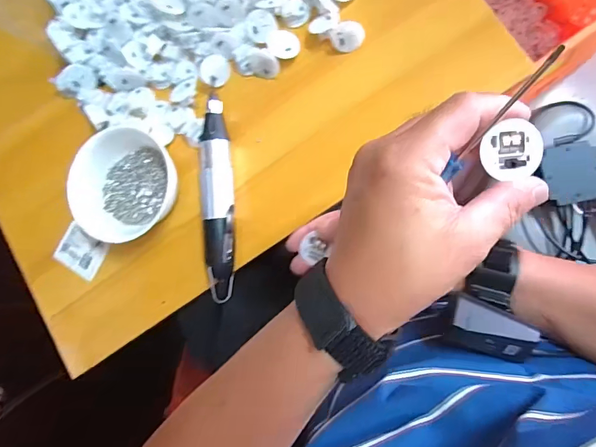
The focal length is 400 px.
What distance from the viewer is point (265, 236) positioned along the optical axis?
1.410 feet

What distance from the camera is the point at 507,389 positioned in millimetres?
247

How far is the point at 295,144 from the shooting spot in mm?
436

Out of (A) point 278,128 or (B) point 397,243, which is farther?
(A) point 278,128

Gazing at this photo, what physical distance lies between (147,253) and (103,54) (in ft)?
0.771

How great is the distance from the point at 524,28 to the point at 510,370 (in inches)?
29.71

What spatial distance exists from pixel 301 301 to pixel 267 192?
23.6 centimetres

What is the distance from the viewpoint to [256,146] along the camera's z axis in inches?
17.45

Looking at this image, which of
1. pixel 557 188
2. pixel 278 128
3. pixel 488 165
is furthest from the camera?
pixel 557 188

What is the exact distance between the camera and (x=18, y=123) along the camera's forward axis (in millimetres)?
551

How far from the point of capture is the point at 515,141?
0.649 feet

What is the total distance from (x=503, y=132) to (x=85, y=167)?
0.412m

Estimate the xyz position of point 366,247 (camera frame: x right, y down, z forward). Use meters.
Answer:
(0.035, 0.012, 0.196)

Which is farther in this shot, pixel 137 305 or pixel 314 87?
pixel 137 305

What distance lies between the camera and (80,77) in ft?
1.596

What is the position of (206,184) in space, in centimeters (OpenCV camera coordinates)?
(-9.1, -4.1, 42.4)

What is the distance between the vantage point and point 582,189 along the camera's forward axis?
47.7cm

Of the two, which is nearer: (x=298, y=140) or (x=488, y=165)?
(x=488, y=165)

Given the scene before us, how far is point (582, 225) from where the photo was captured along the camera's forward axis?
0.485 m

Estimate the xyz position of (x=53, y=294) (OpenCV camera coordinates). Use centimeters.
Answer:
(-26.9, 7.8, 49.7)

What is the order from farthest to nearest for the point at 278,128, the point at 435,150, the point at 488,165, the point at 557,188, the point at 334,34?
the point at 557,188 → the point at 278,128 → the point at 334,34 → the point at 488,165 → the point at 435,150

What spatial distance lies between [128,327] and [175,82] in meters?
0.274

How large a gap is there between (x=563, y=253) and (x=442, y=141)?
0.441m
